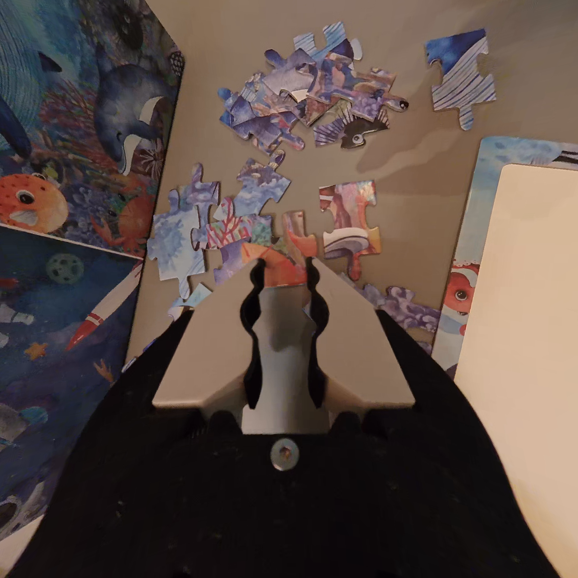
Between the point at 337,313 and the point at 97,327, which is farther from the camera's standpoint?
the point at 97,327

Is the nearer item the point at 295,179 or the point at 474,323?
the point at 474,323

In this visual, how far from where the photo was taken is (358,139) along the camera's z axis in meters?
0.15

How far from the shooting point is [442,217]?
14.2 centimetres

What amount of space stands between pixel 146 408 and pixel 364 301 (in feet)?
0.27

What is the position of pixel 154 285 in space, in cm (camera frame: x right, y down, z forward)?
(-9.4, -0.2, 16.9)

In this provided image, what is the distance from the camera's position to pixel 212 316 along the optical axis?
9.3 cm

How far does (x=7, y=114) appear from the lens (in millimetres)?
101

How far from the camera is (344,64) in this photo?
0.521 feet

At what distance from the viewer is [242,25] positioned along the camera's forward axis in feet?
0.57

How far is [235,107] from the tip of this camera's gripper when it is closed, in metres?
0.12

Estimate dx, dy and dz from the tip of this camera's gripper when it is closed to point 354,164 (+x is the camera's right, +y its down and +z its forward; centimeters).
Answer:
(4.1, -6.4, 0.1)

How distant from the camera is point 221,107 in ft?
0.56

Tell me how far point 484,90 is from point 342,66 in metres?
0.09

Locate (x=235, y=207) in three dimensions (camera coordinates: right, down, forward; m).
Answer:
(-0.036, -0.055, 0.163)

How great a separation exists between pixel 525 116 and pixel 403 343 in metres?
0.16

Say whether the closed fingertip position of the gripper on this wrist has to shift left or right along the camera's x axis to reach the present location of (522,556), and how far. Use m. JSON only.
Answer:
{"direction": "right", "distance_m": 0.039}

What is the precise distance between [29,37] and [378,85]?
17.7cm

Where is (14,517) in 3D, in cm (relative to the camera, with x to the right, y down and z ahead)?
(-13.7, 11.4, 12.1)

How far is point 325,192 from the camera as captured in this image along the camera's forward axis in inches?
6.09

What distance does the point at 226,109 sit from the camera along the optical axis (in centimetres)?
17.0

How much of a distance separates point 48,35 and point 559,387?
29.9cm

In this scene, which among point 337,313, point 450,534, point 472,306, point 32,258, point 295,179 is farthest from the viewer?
point 295,179

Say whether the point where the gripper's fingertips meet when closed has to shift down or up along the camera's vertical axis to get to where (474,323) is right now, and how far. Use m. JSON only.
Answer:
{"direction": "down", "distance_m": 0.034}

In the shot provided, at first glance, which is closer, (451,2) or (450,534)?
(450,534)

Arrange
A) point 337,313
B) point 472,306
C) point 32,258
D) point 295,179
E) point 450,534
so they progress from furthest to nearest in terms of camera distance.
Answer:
point 295,179 > point 472,306 > point 32,258 > point 337,313 > point 450,534
